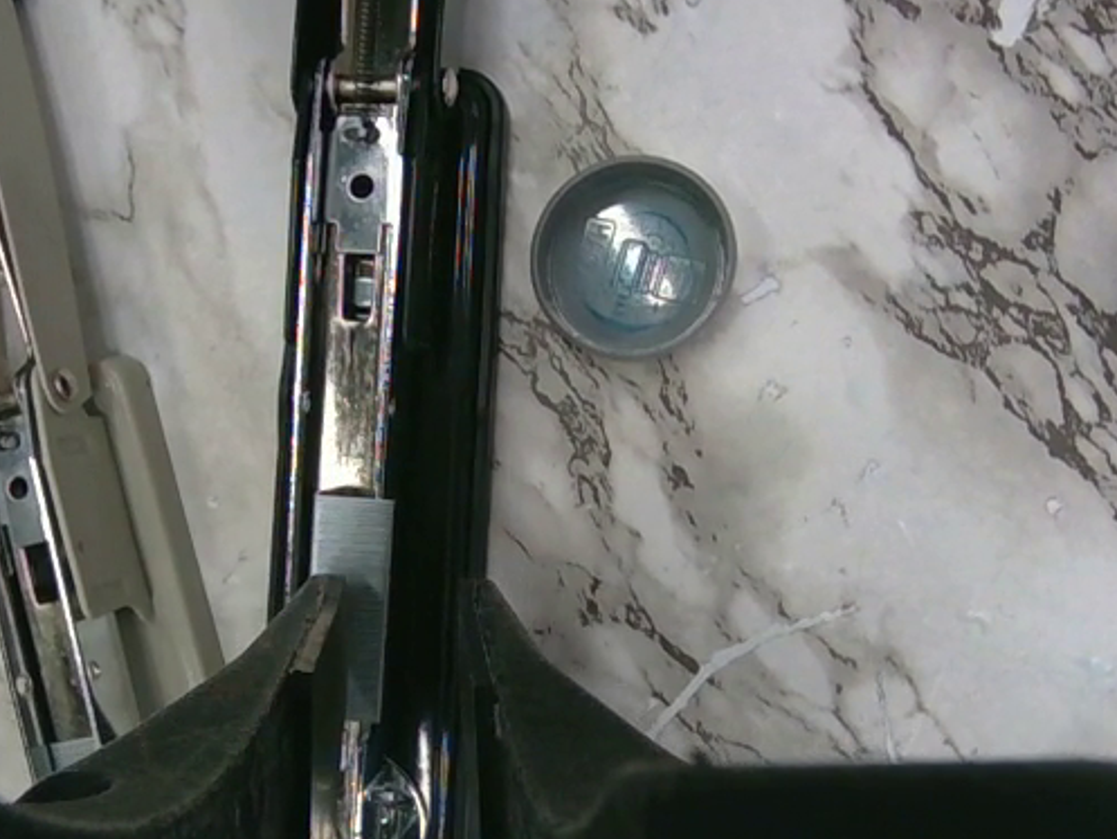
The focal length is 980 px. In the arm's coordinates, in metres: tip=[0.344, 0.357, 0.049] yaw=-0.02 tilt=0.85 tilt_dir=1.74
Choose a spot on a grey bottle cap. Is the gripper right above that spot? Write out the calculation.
Grey bottle cap: at (632, 244)
Spot straight below the gripper: (427, 585)
Gap right in the image ~ 0.033 m
Gap up in the image ~ 0.056 m
Image right, in the arm's axes = (cos(yaw), sin(yaw)) = (cos(-0.02), sin(-0.02)) = (1.000, -0.020)
Image up, in the arm's axes = (-sin(yaw), cos(yaw)) = (0.020, 1.000)
Move = gap right * image right + gap up * image up = 0.033 * (1.000, -0.020) + 0.056 * (0.020, 1.000) = (0.034, 0.055) m
Goal = tip + move = (0.344, 0.357) + (0.034, 0.055) = (0.378, 0.412) m
Distance to move = sqrt(0.034**2 + 0.055**2) = 0.065 m
Lined up (within 0.02 m)? 0.065 >= 0.02, so no
